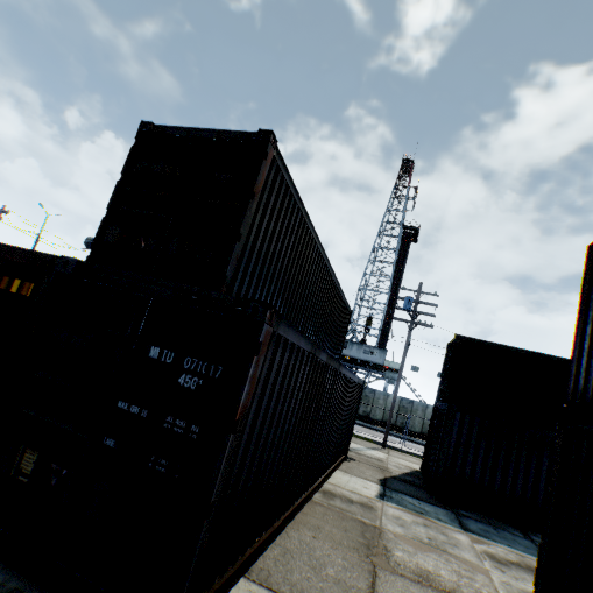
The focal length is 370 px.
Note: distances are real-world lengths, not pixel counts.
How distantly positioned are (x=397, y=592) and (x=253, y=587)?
223 centimetres

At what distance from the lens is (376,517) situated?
26.6 ft

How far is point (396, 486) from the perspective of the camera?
11.9 metres

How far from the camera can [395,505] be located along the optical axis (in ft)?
31.5

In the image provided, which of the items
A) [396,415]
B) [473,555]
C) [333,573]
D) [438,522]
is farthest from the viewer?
[396,415]

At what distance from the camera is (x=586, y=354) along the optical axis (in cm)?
586

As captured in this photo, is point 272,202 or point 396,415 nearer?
point 272,202

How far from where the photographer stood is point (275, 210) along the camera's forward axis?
269 inches

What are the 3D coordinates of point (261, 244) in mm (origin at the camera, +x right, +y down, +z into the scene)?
(-634, -933, 6601)

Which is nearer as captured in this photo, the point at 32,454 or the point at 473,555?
the point at 32,454

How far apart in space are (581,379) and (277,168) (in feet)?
19.6

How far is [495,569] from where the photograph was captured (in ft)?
23.4

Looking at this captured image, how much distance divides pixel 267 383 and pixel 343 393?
624cm

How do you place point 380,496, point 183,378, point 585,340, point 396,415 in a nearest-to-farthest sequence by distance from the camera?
point 183,378
point 585,340
point 380,496
point 396,415

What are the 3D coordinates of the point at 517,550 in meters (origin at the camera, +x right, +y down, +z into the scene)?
(5.21, 5.99, 8.78)

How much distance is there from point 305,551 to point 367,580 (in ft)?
3.08

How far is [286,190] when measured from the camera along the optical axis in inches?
281

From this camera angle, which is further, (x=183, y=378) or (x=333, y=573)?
(x=333, y=573)

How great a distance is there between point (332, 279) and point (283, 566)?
8616mm

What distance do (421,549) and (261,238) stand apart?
654 cm

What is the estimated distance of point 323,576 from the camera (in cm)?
495

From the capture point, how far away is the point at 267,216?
6.54m

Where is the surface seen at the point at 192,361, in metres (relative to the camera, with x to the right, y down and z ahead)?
(-0.99, 0.62, 3.51)
